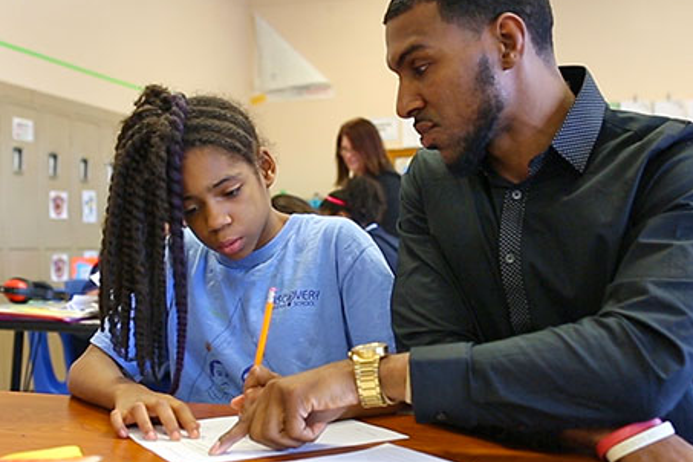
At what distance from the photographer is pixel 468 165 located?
101 centimetres

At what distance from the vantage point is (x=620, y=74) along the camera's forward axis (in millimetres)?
4842

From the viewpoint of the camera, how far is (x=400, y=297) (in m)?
1.02

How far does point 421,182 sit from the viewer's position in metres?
1.11

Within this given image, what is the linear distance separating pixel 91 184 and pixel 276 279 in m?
3.01

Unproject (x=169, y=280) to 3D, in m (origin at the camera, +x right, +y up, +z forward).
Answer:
(-0.29, -0.08, 1.23)

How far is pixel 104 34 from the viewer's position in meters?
4.09

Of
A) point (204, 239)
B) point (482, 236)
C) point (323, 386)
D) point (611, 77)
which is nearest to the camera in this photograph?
point (323, 386)

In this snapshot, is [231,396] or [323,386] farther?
[231,396]

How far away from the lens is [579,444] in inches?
30.3

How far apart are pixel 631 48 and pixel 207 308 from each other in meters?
4.31

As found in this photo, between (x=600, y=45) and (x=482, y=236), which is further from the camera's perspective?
(x=600, y=45)

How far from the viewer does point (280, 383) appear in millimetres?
811

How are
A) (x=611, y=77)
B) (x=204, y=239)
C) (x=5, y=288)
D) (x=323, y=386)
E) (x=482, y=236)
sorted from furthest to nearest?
(x=611, y=77) > (x=5, y=288) > (x=204, y=239) > (x=482, y=236) > (x=323, y=386)

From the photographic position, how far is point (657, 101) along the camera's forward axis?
4.79 meters

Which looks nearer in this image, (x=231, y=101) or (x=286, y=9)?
(x=231, y=101)

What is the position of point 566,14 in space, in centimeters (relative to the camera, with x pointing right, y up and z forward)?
(145, 143, 494)

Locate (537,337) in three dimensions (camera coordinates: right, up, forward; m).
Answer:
(0.19, -0.11, 0.76)

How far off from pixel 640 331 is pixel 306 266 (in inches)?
25.3

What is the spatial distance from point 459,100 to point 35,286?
2.33m

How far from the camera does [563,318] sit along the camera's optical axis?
0.96m

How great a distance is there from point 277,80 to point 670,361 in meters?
5.07

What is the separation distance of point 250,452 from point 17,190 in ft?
10.1
